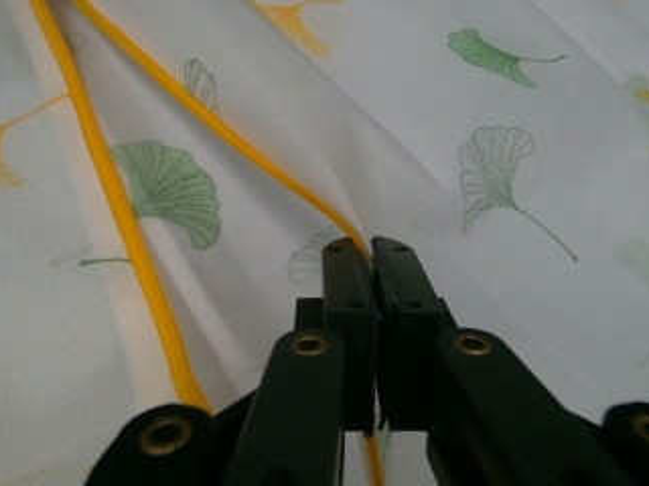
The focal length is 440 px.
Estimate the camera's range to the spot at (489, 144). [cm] 20.6
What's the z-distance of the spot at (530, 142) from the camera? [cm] 21.1
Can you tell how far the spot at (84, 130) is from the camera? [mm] 168
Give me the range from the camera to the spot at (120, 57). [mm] 181
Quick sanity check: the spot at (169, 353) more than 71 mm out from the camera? Yes.
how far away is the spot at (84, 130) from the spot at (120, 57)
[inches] 1.5
